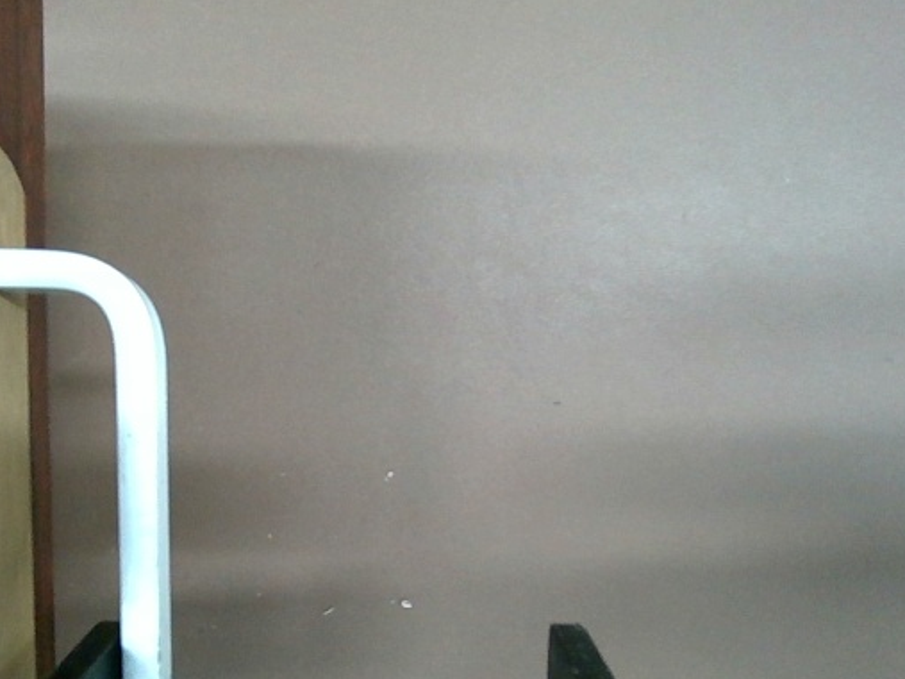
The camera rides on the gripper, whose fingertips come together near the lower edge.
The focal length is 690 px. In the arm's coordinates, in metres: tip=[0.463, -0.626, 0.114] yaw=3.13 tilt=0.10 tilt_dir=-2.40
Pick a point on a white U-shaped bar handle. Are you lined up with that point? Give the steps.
White U-shaped bar handle: at (8, 268)
Going straight down, the gripper lands at: (342, 545)
Gap right in the picture ≈ -0.064 m
Gap up in the picture ≈ 0.090 m
Picture right, in the arm's axes = (cos(yaw), sin(yaw)) = (cos(3.13), sin(3.13)) = (-1.000, 0.012)
Picture up, in the arm's axes = (-sin(yaw), cos(yaw)) = (-0.012, -1.000)
Move = gap right · picture right + gap up · picture up = -0.064 · (-1.000, 0.012) + 0.090 · (-0.012, -1.000) = (0.063, -0.091) m
Target = tip + move = (0.463, -0.626) + (0.063, -0.091) = (0.526, -0.717) m
Distance to move = √(0.063² + (-0.091)²) = 0.111 m
Lined up (within 0.02 m)? 0.111 ≥ 0.02, so no
